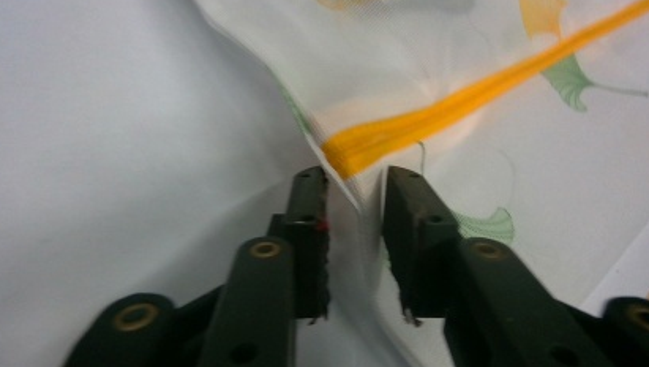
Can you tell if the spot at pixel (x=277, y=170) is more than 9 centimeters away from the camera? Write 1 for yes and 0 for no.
1
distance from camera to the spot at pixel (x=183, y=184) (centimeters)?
11.8
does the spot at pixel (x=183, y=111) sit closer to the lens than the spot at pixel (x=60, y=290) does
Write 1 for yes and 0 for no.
0
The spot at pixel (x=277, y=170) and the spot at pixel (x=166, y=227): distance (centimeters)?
4.0
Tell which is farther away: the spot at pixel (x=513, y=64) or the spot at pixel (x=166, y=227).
spot at pixel (x=513, y=64)
